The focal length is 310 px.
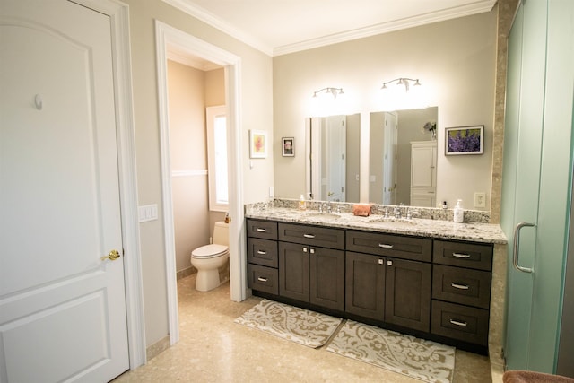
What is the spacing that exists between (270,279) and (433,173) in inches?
73.2

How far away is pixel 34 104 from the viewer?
1.64m

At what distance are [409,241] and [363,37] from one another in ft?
6.57

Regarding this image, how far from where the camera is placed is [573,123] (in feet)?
3.18

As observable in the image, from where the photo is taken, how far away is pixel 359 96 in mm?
3150

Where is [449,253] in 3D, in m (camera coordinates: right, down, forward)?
(1.19, 0.45, 2.29)

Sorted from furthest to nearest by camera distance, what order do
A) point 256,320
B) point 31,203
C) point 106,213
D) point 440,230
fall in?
point 256,320 → point 440,230 → point 106,213 → point 31,203

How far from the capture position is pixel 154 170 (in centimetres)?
228

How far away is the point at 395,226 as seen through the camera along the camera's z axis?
104 inches

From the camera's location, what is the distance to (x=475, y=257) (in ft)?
7.21

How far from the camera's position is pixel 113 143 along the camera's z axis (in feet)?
6.60

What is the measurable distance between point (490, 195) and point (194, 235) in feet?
10.8

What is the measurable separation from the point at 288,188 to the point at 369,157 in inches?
39.1

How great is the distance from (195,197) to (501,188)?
129 inches

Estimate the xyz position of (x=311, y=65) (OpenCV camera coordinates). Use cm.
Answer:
(26, -136, 337)

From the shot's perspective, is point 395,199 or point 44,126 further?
point 395,199

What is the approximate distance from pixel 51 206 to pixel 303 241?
192 cm

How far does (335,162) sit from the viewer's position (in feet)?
10.9

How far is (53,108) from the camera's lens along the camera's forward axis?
172 cm

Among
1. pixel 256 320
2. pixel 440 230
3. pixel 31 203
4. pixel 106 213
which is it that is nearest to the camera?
pixel 31 203

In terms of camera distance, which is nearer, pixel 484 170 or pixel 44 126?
pixel 44 126

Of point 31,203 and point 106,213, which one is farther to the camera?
point 106,213

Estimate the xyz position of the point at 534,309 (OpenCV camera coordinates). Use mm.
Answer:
(1036, 495, 1312)
